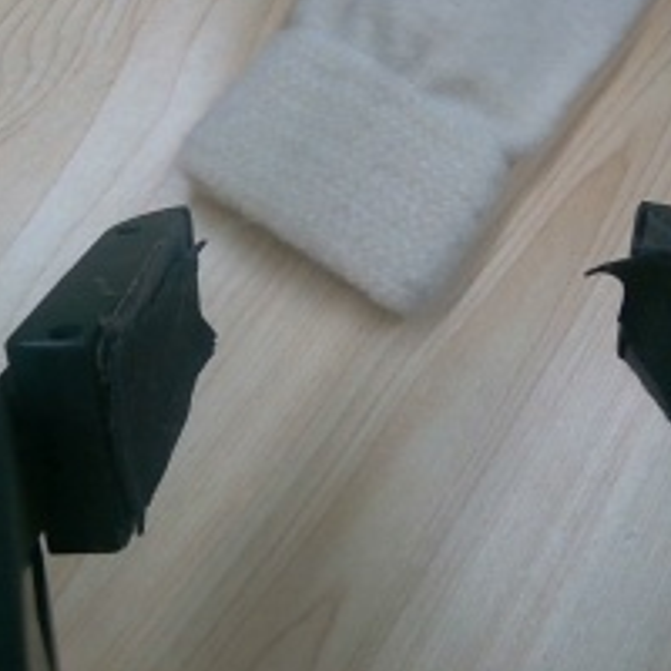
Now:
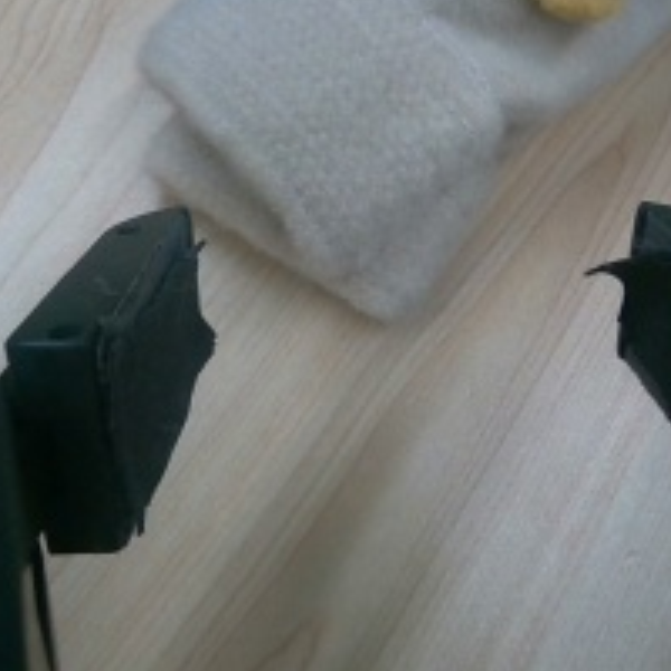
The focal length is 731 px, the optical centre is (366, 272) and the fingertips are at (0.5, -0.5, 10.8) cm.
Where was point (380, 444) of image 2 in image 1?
[396, 430]
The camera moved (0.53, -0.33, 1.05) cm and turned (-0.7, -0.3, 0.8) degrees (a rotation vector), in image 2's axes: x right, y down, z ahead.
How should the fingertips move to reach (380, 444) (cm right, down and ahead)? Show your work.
Same point in image 1: (396, 430)
Lens distortion: small
Without the rotation = (396, 430) rotated by (0.7, 0.3, -0.8) degrees = (402, 420)
Shift in y = 420 − 444 = -24 px
Pixels from centre = 420 − 272 = 148 px
Depth = (focal length × move down − pixels from centre × move ahead) ÷ shift = (731 × (-0.33) − 148 × 1.05) ÷ (-24) = (-241.23 − 155.4) ÷ (-24) = -396.63 ÷ (-24) = 16.5 cm
Right of the camera = (x − centre x) × depth ÷ focal length = (380 − 366) × 16.5 ÷ 731 = 0.3 cm
Down from the camera = (y − centre y) × depth ÷ focal length = (444 − 272) × 16.5 ÷ 731 = 3.9 cm
From the fingertips = (right, down, depth) − fingertips = (0.3, 3.9, 16.5) − (0.5, -0.5, 10.8) = (-0.2, 4.4, 5.7) cm
If I closed now, would that point be between the fingertips? no
